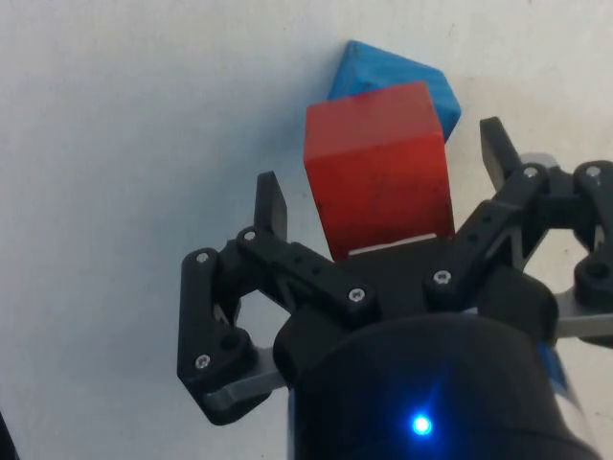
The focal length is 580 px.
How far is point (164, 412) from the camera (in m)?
0.450
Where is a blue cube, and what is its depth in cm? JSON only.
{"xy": [367, 69], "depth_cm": 25.0}
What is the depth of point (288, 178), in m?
0.326
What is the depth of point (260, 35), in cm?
28.0
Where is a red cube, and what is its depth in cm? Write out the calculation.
Position in the image: (375, 163)
Edges: (311, 184), (445, 155)
Apparent size = sqrt((445 - 311)**2 + (184 - 155)**2) = 137 px
Physical size ~ 4.8 cm
Depth = focal length * physical size / apparent size = 580 * 4.8 / 137 = 20.3 cm
